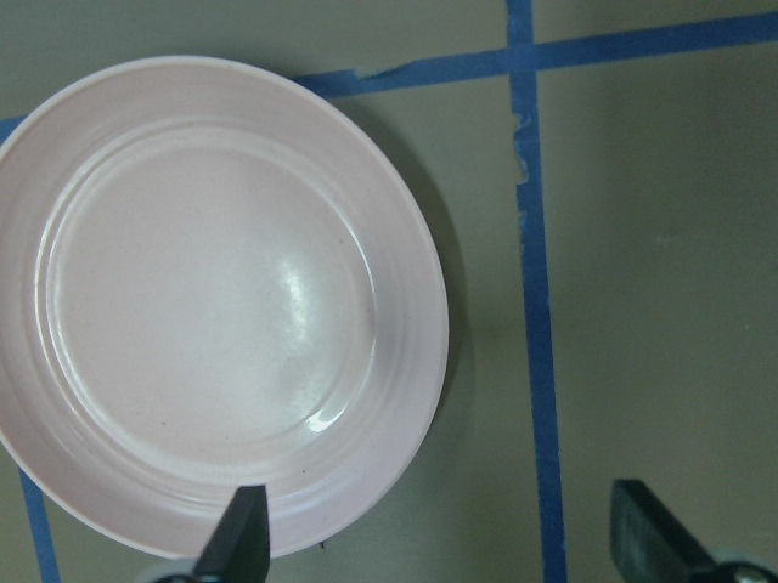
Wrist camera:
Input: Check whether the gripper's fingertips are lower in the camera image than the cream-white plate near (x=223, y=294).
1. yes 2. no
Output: 1
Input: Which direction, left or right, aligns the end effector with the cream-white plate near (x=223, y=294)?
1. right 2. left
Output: 2
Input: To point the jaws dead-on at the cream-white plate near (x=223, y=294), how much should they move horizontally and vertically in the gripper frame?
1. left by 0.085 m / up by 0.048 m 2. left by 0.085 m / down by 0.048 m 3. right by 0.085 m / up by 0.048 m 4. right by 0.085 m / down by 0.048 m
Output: 1
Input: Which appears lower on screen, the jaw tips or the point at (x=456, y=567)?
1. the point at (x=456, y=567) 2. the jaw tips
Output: 1
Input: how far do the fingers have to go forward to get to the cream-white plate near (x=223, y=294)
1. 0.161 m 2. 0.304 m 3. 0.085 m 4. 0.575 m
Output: 3
